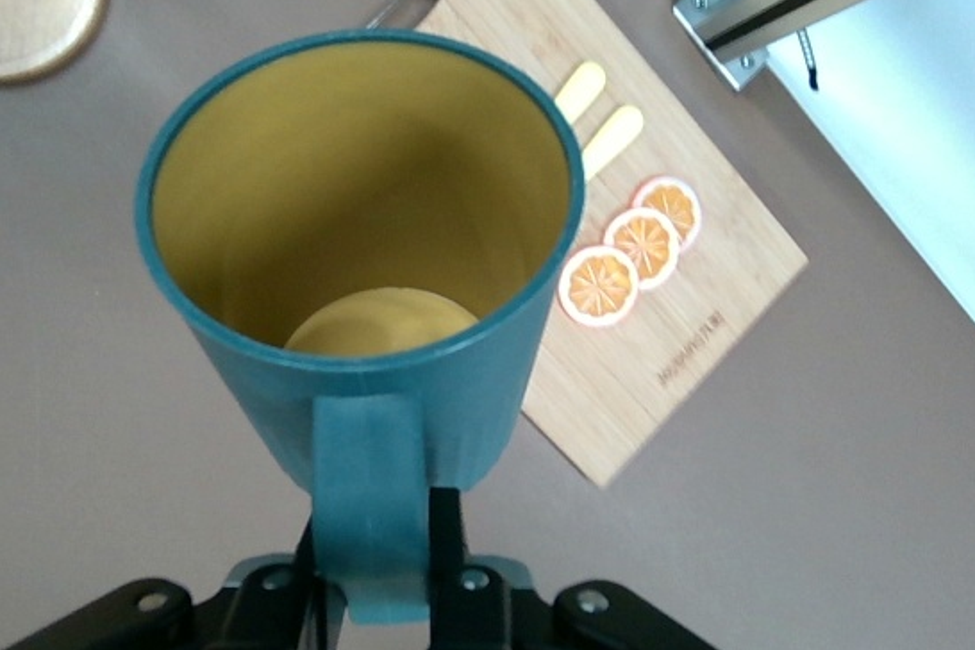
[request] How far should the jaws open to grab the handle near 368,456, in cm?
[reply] 1.9 cm or so.
